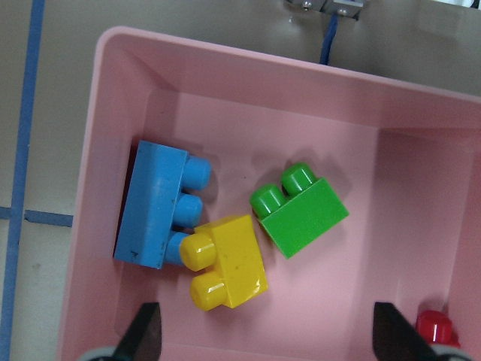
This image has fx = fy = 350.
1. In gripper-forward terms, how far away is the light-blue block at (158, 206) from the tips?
approximately 11.4cm
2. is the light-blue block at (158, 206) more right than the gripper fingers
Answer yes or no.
no
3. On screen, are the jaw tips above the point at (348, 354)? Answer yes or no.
yes
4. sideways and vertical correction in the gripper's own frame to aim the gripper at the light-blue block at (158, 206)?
left by 7.9cm, up by 2.6cm
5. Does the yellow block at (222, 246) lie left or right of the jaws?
left
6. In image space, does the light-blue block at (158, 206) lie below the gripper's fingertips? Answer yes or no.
no
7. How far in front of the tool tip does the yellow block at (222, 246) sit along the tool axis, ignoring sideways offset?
approximately 10.5cm
